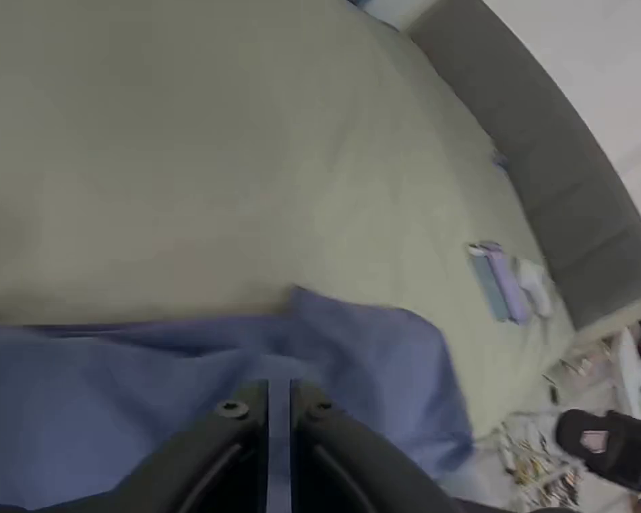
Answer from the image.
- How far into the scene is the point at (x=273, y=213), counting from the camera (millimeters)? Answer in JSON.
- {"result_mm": 344}
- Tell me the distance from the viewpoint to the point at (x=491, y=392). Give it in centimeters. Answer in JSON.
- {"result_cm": 45.6}
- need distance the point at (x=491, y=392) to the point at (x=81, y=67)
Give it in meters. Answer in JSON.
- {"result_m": 0.590}
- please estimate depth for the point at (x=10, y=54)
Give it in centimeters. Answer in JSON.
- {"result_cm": 22.4}
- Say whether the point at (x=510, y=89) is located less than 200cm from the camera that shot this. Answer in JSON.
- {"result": true}
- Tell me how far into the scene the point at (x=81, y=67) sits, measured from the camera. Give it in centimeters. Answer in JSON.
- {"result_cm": 27.1}
